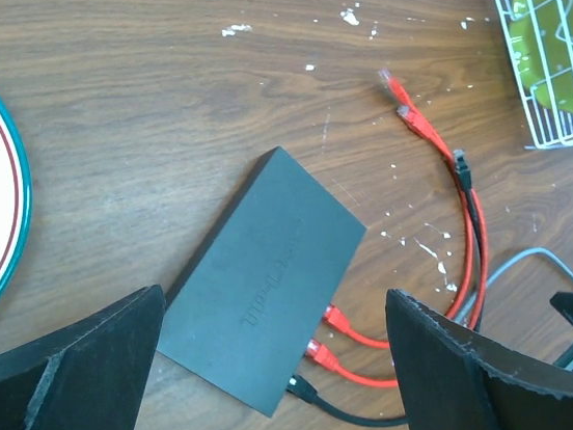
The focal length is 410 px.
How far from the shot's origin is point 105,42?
0.868 feet

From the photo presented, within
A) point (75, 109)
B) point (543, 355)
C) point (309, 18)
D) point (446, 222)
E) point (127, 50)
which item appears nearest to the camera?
point (75, 109)

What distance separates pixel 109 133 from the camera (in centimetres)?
25.8

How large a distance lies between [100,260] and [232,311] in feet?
0.28

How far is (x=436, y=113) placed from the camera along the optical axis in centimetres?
43.2

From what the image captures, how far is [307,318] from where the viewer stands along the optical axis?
11.23 inches

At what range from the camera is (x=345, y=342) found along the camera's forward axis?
0.33 m

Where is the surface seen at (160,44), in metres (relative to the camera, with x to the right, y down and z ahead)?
(-0.087, -0.118, 0.283)

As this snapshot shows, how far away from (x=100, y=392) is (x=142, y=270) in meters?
0.16

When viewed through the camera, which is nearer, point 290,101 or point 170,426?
point 170,426

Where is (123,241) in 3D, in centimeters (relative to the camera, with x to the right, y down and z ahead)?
(-10.2, 1.7, 25.3)

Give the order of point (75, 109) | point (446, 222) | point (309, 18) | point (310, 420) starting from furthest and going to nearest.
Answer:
point (446, 222) → point (309, 18) → point (310, 420) → point (75, 109)

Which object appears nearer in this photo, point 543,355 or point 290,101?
point 290,101

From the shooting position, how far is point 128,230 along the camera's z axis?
0.26 metres

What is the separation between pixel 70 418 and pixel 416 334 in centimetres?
8.6

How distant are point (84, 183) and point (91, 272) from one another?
0.177 feet

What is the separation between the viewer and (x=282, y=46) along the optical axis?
1.108ft

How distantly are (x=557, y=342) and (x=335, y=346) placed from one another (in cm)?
36.5

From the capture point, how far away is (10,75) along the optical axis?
235 millimetres

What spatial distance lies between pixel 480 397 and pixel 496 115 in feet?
1.65

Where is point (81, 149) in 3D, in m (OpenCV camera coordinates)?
(-0.124, -0.040, 0.248)

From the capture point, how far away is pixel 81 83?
253mm

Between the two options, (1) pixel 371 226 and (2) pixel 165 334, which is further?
(1) pixel 371 226
